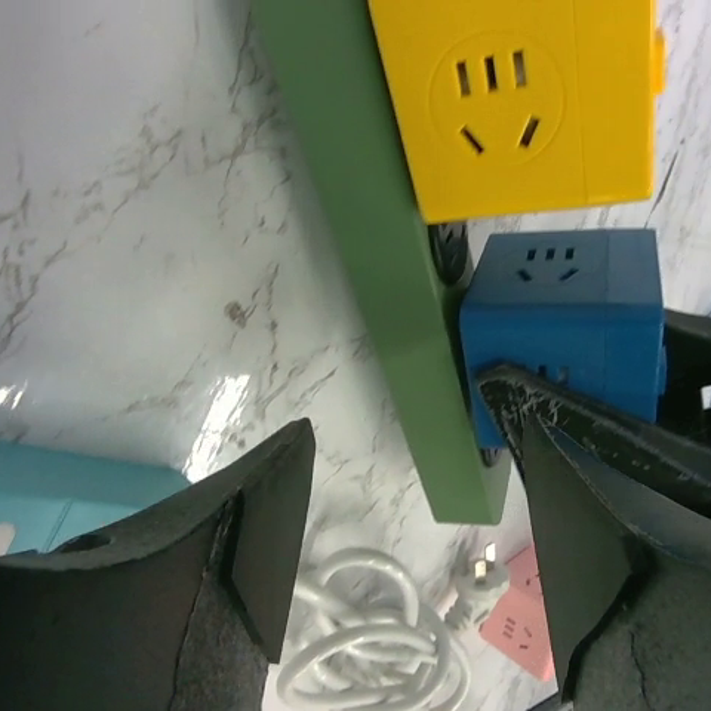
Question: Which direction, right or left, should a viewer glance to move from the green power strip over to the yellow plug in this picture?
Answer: Right

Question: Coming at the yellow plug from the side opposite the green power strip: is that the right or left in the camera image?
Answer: Right

